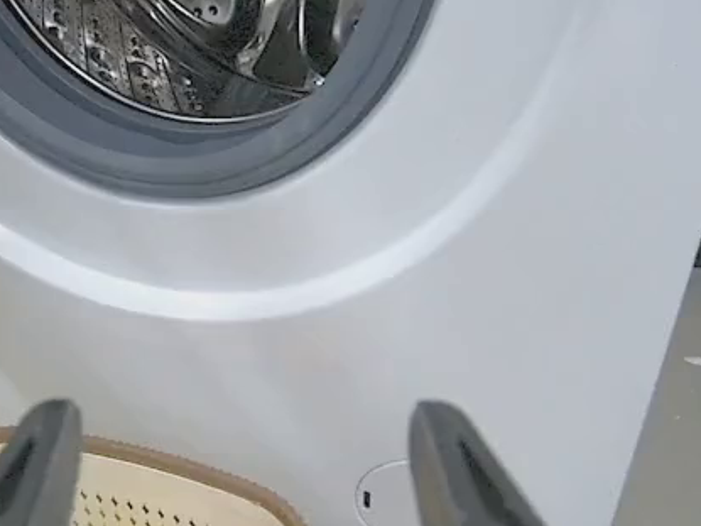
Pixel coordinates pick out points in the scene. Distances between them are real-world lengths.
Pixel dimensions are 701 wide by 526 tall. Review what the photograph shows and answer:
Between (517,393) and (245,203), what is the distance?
198 millimetres

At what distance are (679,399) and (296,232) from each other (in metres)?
0.488

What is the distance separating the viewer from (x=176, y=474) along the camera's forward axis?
54.5 cm

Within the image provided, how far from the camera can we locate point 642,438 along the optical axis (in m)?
0.783

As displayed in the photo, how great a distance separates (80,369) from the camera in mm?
604

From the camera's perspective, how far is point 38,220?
55.7 cm

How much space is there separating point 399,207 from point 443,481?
38.9cm

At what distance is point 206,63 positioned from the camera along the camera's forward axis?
0.850 meters

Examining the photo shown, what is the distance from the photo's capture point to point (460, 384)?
0.516m

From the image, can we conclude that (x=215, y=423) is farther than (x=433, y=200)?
Yes

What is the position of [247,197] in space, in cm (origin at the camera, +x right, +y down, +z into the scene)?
(-6.3, -4.0, 50.8)

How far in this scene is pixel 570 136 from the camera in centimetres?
41.8

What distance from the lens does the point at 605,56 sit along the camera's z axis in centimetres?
39.6

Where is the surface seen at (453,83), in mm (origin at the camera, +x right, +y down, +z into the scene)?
(49, -87, 440)

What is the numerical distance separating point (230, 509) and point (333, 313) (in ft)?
0.498

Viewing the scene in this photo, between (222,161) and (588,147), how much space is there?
202 millimetres

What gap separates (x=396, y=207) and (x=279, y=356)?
131 millimetres

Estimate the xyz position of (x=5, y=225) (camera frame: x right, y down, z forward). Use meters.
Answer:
(-0.242, -0.028, 0.567)

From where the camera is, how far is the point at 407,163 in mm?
467
